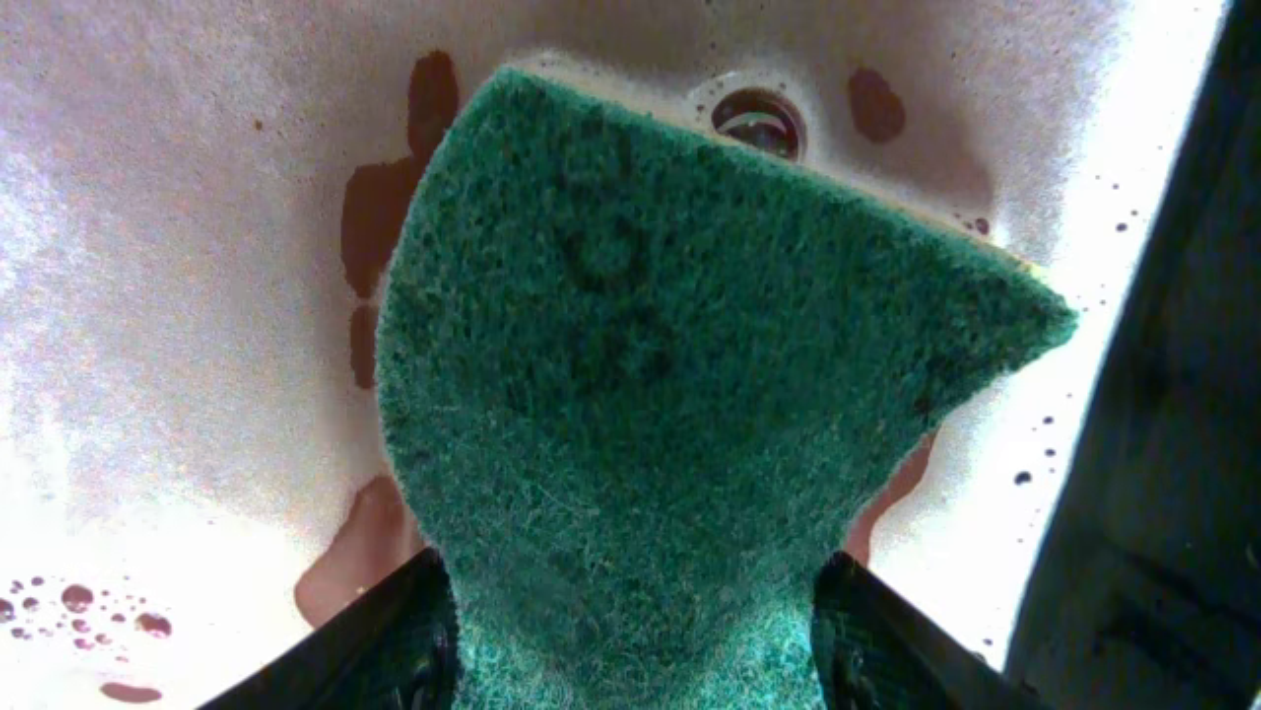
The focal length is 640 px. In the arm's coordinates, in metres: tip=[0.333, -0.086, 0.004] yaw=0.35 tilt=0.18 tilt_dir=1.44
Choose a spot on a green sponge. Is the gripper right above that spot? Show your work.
Green sponge: at (670, 395)
Where the gripper would land: (628, 582)
Gap right in the image ≈ 0.003 m
Gap up in the image ≈ 0.035 m
Image right, in the arm's axes = (cos(yaw), sin(yaw)) = (cos(0.35), sin(0.35)) = (0.939, 0.343)
Image up, in the arm's axes = (-sin(yaw), cos(yaw)) = (-0.343, 0.939)
Move = gap right × image right + gap up × image up = 0.003 × (0.939, 0.343) + 0.035 × (-0.343, 0.939) = (-0.009, 0.034) m
Goal = tip + move = (0.333, -0.086) + (-0.009, 0.034) = (0.324, -0.052) m
Length of the move = √((-0.009)² + 0.034²) = 0.035 m
Lined up (within 0.02 m)? 0.035 ≥ 0.02, so no
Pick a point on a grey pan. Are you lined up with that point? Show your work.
Grey pan: at (180, 257)
Where the gripper would land: (628, 582)
Gap right in the image ≈ -0.059 m
Gap up in the image ≈ 0.048 m
Image right, in the arm's axes = (cos(yaw), sin(yaw)) = (cos(0.35), sin(0.35)) = (0.939, 0.343)
Image up, in the arm's axes = (-sin(yaw), cos(yaw)) = (-0.343, 0.939)
Move = gap right × image right + gap up × image up = -0.059 × (0.939, 0.343) + 0.048 × (-0.343, 0.939) = (-0.072, 0.025) m
Goal = tip + move = (0.333, -0.086) + (-0.072, 0.025) = (0.261, -0.061) m
Length of the move = √((-0.072)² + 0.025²) = 0.076 m
Lined up (within 0.02 m)? 0.076 ≥ 0.02, so no
